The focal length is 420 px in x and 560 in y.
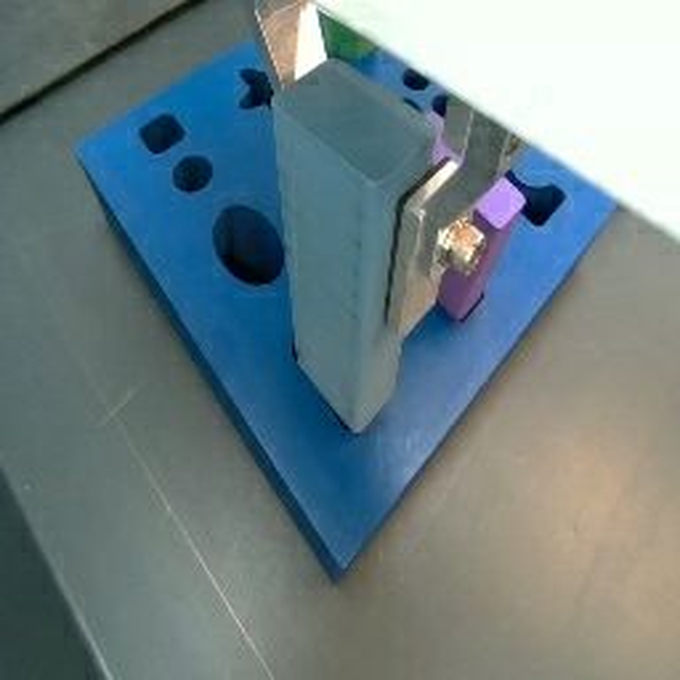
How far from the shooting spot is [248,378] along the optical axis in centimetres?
18.9

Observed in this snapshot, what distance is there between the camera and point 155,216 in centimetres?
22.1

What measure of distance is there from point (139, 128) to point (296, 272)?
0.513 feet

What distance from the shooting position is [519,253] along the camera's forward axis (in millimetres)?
225

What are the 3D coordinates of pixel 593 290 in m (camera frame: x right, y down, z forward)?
(0.179, -0.027, 0.282)

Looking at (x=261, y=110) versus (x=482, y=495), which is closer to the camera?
(x=482, y=495)

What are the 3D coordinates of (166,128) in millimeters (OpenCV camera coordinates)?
(-104, -100, 258)

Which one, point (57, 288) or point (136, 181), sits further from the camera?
point (57, 288)

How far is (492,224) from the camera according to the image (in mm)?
163

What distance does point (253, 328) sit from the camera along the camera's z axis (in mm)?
199

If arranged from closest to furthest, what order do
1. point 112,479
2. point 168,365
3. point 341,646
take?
point 341,646 < point 112,479 < point 168,365

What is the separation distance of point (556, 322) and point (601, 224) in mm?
53

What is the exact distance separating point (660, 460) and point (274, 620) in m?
0.226

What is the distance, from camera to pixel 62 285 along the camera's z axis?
0.260 meters

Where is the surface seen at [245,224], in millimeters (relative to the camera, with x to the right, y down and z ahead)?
(-49, -50, 235)

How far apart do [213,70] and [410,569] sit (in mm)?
255

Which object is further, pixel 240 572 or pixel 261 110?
pixel 261 110

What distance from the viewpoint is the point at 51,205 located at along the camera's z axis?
284 millimetres

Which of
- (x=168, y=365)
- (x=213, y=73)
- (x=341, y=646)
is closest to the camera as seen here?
(x=341, y=646)

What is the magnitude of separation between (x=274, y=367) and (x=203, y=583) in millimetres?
87

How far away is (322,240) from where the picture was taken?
5.18 inches

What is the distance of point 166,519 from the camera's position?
0.211 meters

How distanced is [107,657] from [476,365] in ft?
0.649
